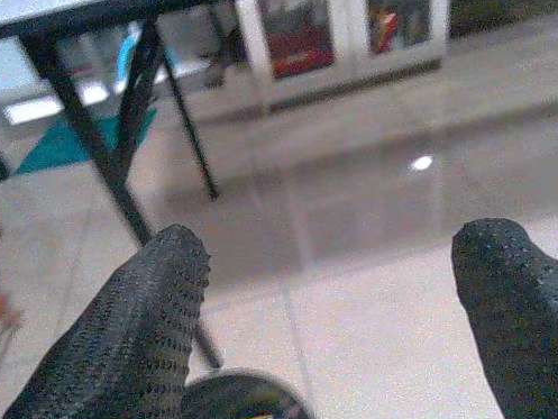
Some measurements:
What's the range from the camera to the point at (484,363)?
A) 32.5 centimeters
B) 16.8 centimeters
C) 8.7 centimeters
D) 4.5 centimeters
C
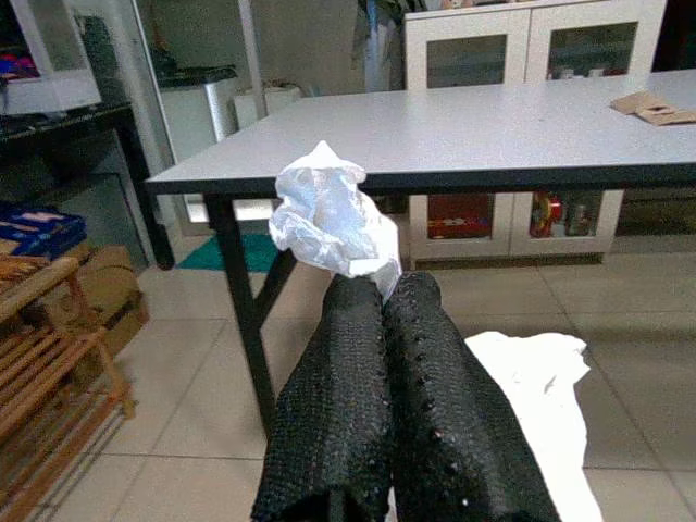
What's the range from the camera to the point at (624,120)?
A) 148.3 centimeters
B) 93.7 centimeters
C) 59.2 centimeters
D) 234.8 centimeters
C
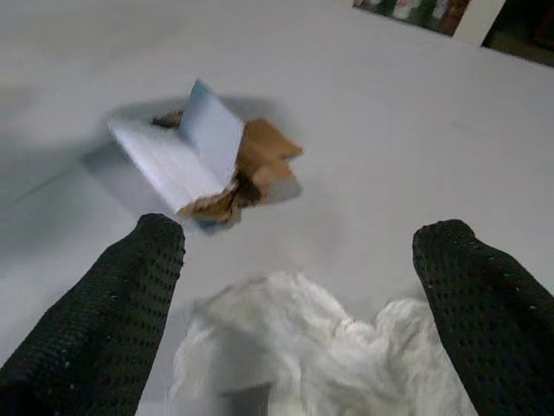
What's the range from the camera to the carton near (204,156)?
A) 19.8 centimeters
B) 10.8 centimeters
A
